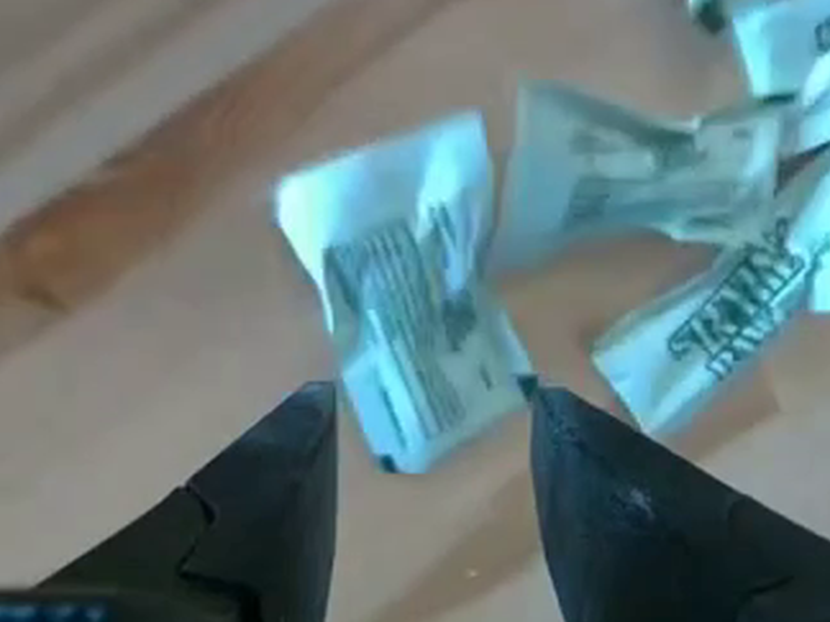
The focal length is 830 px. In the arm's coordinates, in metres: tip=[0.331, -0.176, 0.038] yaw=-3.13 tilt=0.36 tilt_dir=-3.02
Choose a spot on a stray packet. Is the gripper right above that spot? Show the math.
Stray packet: pixel (382, 211)
Going straight down, the gripper lands at: (365, 349)
Error right in the picture ≈ 0.002 m
Error up in the picture ≈ 0.023 m
Picture right, in the arm's axes = (cos(yaw), sin(yaw)) = (cos(-3.13), sin(-3.13)) = (-1.000, -0.012)
Picture up, in the arm's axes = (-sin(yaw), cos(yaw)) = (0.012, -1.000)
Move = error right · picture right + error up · picture up = 0.002 · (-1.000, -0.012) + 0.023 · (0.012, -1.000) = (-0.002, -0.023) m
New position = tip + move = (0.331, -0.176) + (-0.002, -0.023) = (0.329, -0.199) m
Length of the move = √((-0.002)² + (-0.023)²) = 0.023 m
Lined up (within 0.02 m)? 0.023 ≥ 0.02, so no
